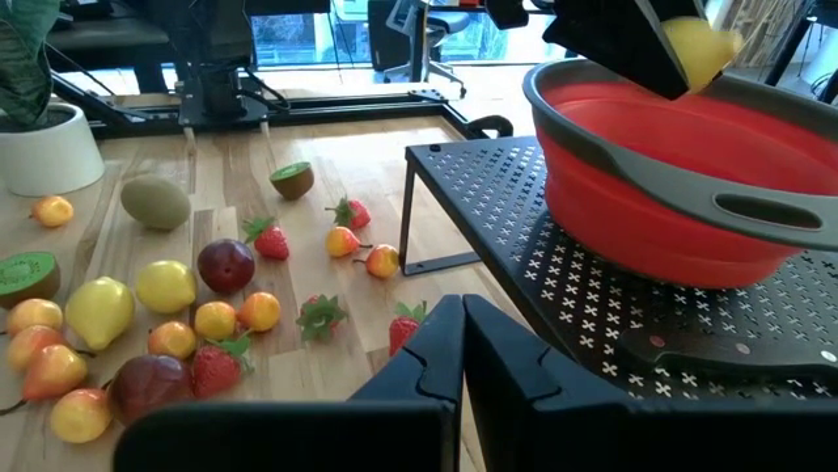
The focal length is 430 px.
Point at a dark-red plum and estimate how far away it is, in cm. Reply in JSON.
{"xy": [225, 264], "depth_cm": 36.5}
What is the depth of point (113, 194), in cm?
49.3
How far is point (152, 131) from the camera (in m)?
0.621
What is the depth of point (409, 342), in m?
0.077
